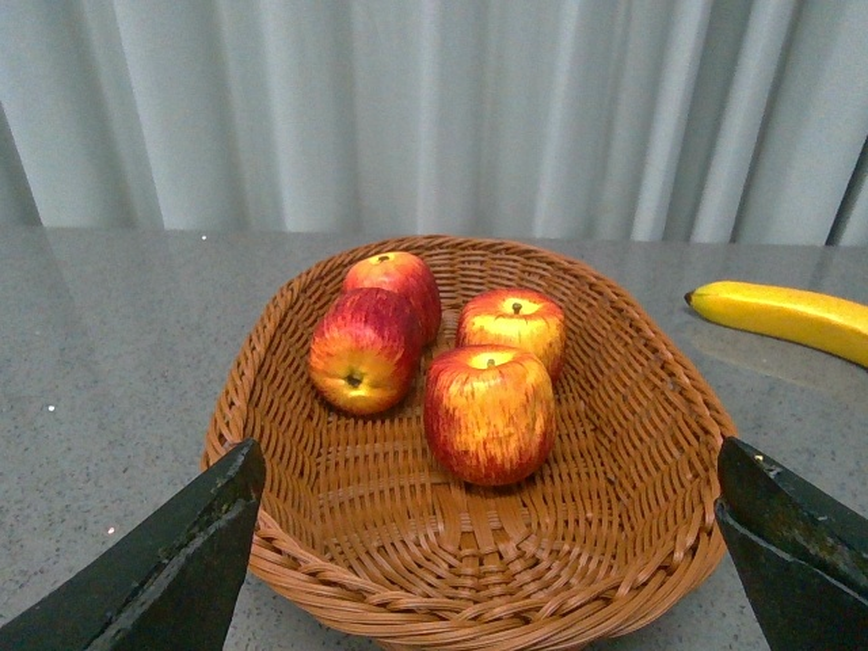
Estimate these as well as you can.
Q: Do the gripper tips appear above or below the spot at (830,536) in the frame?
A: Above.
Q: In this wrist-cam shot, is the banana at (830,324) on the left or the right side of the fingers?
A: Right.
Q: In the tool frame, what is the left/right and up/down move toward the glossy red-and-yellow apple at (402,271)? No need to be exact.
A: Left: 0.03 metres and down: 0.08 metres.
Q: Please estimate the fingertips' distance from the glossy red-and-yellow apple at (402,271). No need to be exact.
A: 0.27 metres.
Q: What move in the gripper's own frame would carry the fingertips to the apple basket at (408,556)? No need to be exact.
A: Left: 0.02 metres, down: 0.14 metres and forward: 0.08 metres.
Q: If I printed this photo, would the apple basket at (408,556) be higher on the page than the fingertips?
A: No.
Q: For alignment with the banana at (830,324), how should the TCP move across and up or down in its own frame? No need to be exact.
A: Right: 0.30 metres and down: 0.13 metres.
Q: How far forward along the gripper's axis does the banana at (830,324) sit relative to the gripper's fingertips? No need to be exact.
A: 0.29 metres.
